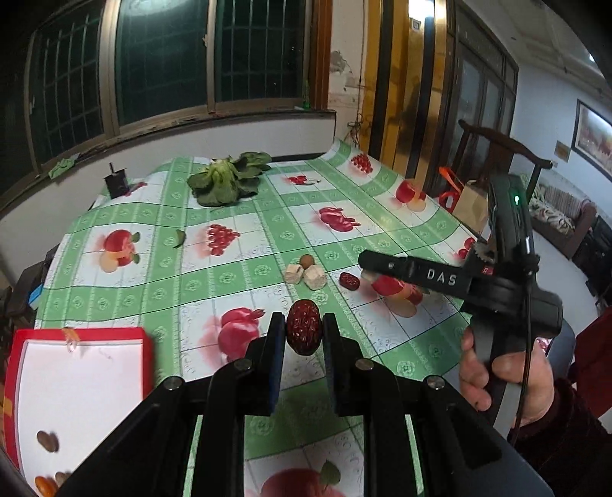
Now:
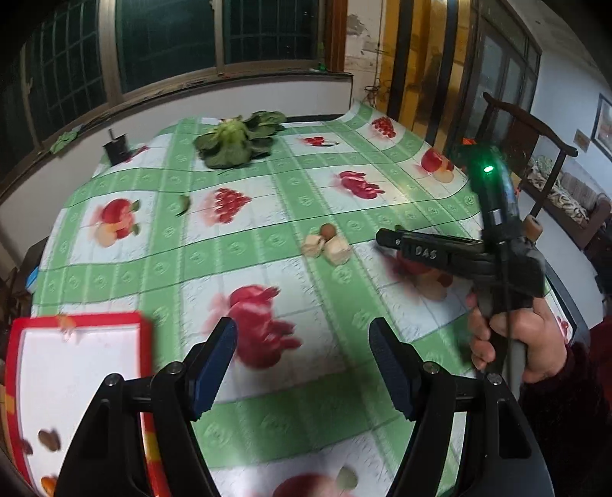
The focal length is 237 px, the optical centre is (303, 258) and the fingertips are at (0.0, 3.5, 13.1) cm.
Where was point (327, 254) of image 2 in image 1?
[306, 281]
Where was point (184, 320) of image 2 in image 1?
[181, 337]
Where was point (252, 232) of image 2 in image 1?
[240, 263]
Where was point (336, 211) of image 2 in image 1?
[315, 244]
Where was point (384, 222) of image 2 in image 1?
[358, 251]
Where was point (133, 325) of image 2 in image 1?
[136, 340]
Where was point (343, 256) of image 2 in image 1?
[320, 282]
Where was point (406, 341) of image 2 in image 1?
[378, 352]
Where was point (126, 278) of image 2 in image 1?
[128, 301]
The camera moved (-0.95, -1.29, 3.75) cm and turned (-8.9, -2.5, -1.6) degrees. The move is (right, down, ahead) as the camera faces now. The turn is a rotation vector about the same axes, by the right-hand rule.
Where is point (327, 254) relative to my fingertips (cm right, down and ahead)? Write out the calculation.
In image 1: (306, 281)
Lens distortion: small
Corrected for the turn = (306, 281) rotated by (8.9, 2.5, 1.6) degrees = (316, 244)
Shift in x = 316 − 327 = -11 px
Pixels from centre = 316 − 303 = 13 px
Depth = (focal length × move right − pixels from centre × move ahead) / shift = (237 × (-0.95) − 13 × 3.75) / (-11) = (-225.15 − 48.75) / (-11) = -273.9 / (-11) = 24.9 cm
Right of the camera = (x − centre x) × depth / focal length = (327 − 303) × 24.9 / 237 = 2.5 cm
Down from the camera = (y − centre y) × depth / focal length = (254 − 258) × 24.9 / 237 = -0.4 cm
Offset = (right, down, depth) − fingertips = (2.5, -0.4, 24.9) − (0.0, 3.5, 13.1) = (2.5, -3.9, 11.8) cm
Between the fingers? no
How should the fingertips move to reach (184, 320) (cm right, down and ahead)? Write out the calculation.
In image 1: (181, 337)
Lens distortion: too large to triangulate
Depth by eye ≈ 20.3 cm
Right of the camera ≈ -11.6 cm
Down from the camera ≈ 6.0 cm
Offset = (right, down, depth) − fingertips = (-11.6, 6.0, 20.3) − (0.0, 3.5, 13.1) = (-11.6, 2.5, 7.2) cm
Between the fingers? no
